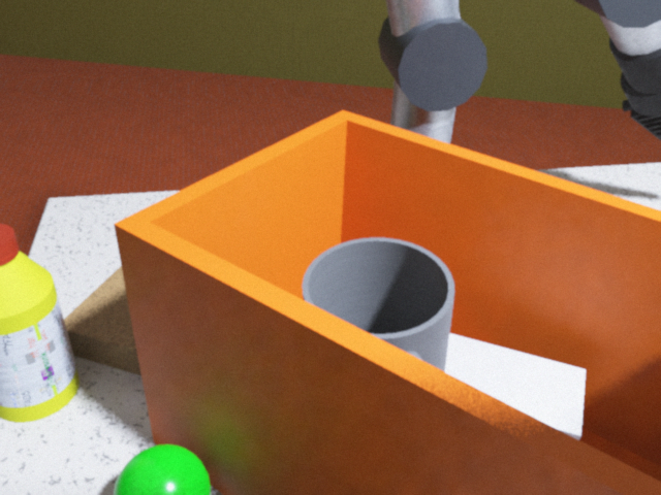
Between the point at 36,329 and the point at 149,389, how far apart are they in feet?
0.269

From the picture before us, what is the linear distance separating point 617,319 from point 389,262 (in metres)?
0.148

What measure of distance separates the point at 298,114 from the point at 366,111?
280 mm

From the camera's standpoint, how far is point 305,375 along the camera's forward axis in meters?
0.283

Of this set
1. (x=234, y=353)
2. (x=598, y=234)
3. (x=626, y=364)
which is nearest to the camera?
(x=234, y=353)

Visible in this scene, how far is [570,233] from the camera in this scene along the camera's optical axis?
382 millimetres

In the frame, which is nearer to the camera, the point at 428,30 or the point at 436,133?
the point at 428,30

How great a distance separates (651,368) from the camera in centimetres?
38.9

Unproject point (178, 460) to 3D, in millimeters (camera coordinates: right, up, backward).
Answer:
(-83, -117, -351)

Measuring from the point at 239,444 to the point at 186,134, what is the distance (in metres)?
2.173

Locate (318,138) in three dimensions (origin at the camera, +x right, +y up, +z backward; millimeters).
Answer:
(-8, 72, -427)

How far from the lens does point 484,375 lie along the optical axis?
0.385 m

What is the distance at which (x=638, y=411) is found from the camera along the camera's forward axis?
408 mm

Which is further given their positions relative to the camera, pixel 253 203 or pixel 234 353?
pixel 253 203

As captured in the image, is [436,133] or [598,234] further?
[436,133]

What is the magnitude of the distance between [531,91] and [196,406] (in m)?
2.716

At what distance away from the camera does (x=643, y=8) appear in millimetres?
445

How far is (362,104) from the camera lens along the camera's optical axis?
2707 millimetres

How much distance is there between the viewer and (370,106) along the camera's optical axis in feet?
8.829

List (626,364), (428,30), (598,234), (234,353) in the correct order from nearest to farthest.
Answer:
1. (234,353)
2. (598,234)
3. (626,364)
4. (428,30)

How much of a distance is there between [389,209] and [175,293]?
0.625 ft

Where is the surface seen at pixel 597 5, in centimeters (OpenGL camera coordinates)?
(18.6, 16.8, -44.6)

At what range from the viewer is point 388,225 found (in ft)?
1.530
